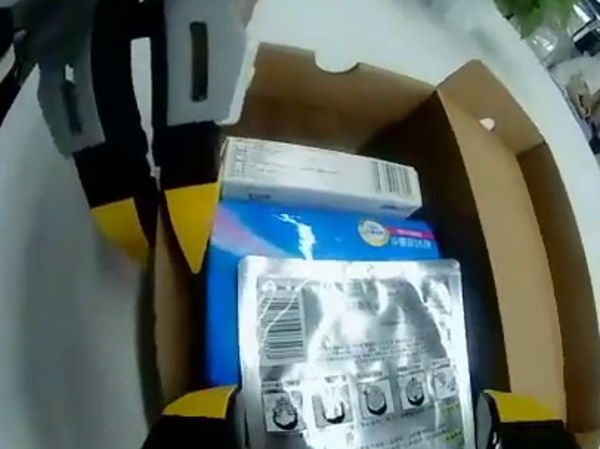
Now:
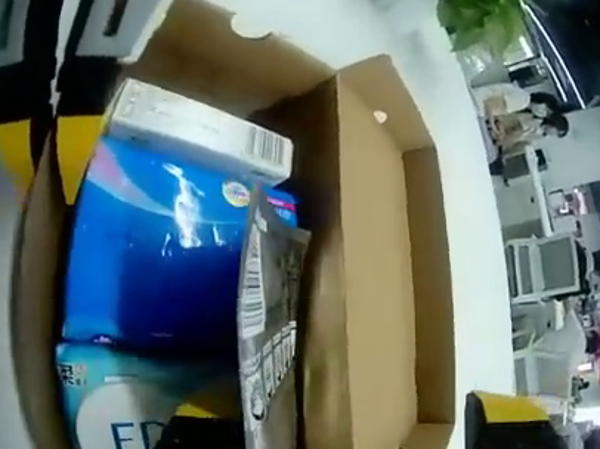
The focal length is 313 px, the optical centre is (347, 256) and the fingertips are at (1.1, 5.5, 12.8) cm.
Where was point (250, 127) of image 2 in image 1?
[370, 163]
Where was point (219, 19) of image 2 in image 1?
[302, 61]
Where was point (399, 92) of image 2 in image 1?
[500, 94]
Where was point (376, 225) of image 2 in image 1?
[511, 236]
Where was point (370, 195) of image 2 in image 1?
[500, 207]
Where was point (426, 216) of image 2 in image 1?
[554, 213]
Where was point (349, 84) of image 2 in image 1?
[451, 98]
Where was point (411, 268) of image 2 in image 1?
[549, 268]
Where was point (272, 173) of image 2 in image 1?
[403, 204]
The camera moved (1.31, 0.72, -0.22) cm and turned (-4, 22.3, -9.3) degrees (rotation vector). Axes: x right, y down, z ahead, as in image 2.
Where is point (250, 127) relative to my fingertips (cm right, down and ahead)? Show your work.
In image 1: (370, 163)
Lens distortion: too large to triangulate
Estimated depth ~ 17.2 cm
Right of the camera ~ -5.9 cm
Down from the camera ~ -7.8 cm
From the fingertips = (right, down, depth) - fingertips = (-5.9, -7.8, 17.2) - (1.1, 5.5, 12.8) = (-7.0, -13.3, 4.4) cm
Between the fingers? no
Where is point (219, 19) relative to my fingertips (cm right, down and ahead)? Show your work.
In image 1: (302, 61)
Lens distortion: too large to triangulate
Estimated depth ~ 13.5 cm
Right of the camera ~ -7.7 cm
Down from the camera ~ -14.2 cm
From the fingertips = (right, down, depth) - fingertips = (-7.7, -14.2, 13.5) - (1.1, 5.5, 12.8) = (-8.8, -19.7, 0.7) cm
Between the fingers? no
